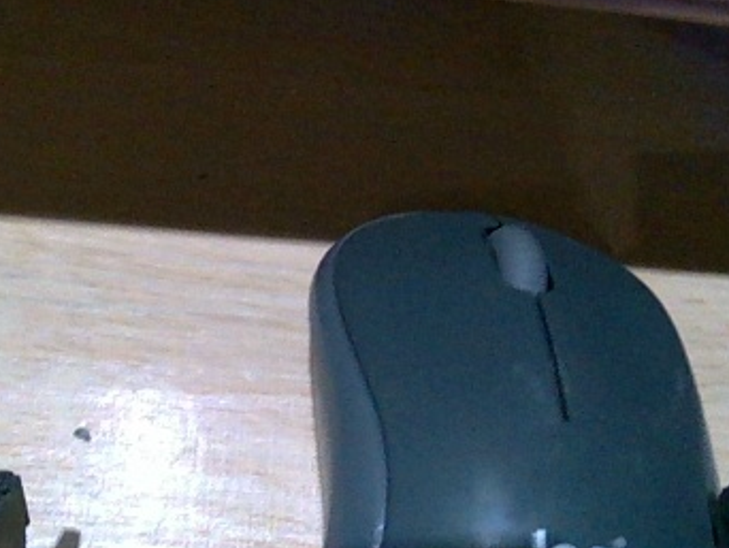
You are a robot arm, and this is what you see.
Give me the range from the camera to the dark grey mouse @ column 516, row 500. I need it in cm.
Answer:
10.2 cm
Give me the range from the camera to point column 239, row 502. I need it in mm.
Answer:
128 mm
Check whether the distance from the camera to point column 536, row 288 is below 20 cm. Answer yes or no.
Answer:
yes
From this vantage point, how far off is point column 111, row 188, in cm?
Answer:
15.5 cm
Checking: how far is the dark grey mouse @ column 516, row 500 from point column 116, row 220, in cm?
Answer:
8.8 cm
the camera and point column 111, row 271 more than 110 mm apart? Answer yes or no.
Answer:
yes
